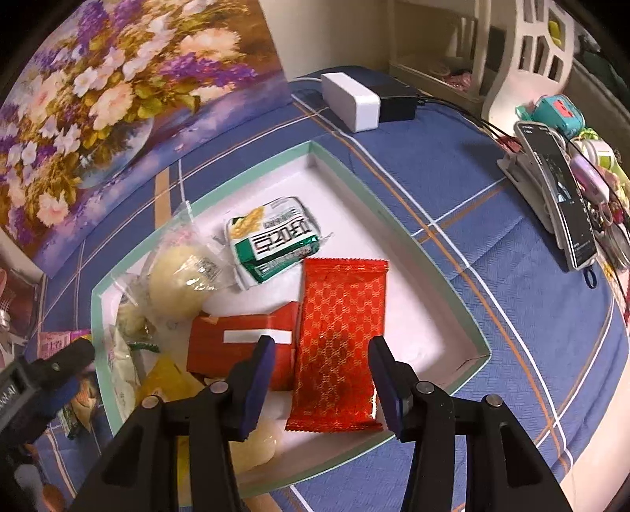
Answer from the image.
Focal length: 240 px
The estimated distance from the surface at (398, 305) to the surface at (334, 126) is 224 mm.
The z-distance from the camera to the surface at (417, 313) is 155 mm.
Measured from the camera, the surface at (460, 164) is 205 mm away.
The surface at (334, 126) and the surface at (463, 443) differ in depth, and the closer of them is the surface at (463, 443).
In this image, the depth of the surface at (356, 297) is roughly 156 mm.
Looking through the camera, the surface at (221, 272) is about 163 mm away.
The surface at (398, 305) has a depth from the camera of 159 mm.
